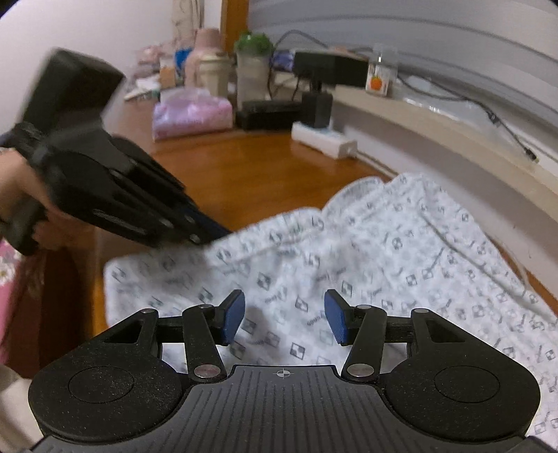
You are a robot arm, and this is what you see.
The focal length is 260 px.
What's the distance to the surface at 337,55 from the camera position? around 363 mm
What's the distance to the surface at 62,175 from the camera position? around 108 mm
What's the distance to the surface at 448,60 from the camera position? around 292 mm
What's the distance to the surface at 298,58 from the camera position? around 435 mm
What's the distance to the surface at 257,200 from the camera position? around 294 mm
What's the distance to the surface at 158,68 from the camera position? around 1096 mm
